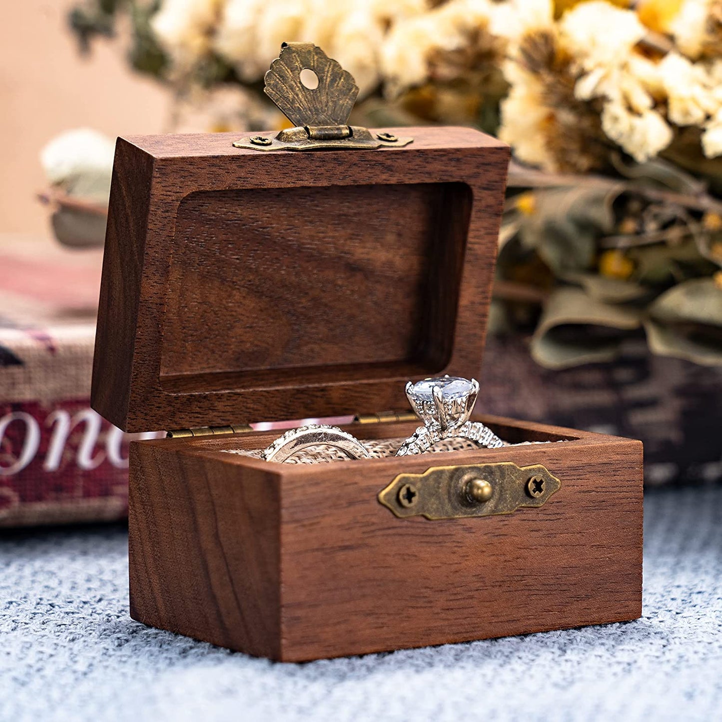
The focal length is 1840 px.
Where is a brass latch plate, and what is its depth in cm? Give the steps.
Position in the image: (314, 105)
Opposite edges: (269, 70), (400, 147)
Size in the image = sqrt((400 - 269)^2 + (147 - 70)^2) = 152 px
True size ≈ 2.4 cm
Distance from the camera = focal length * true size / size in the image = 1840 * 2.4 / 152 = 29.1 cm
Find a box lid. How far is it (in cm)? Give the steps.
Position in the image: (291, 277)
Opposite edges: (100, 321), (496, 228)
Size in the image = sqrt((496 - 100)^2 + (321 - 228)^2) = 407 px
True size ≈ 6.7 cm
Distance from the camera = focal length * true size / size in the image = 1840 * 6.7 / 407 = 30.3 cm
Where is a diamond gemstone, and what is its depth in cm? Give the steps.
Position in the image: (444, 384)
Opposite edges: (408, 390), (473, 386)
Size in the image = sqrt((473 - 408)^2 + (390 - 386)^2) = 65 px
True size ≈ 1.0 cm
Distance from the camera = focal length * true size / size in the image = 1840 * 1.0 / 65 = 28.3 cm
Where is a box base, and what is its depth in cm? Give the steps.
Position in the image: (378, 558)
Opposite edges: (129, 551), (638, 543)
Size in the image = sqrt((638 - 129)^2 + (551 - 543)^2) = 509 px
True size ≈ 7.6 cm
Distance from the camera = focal length * true size / size in the image = 1840 * 7.6 / 509 = 27.5 cm
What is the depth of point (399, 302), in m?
0.323
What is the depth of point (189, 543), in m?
0.278
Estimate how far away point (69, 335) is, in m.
0.351
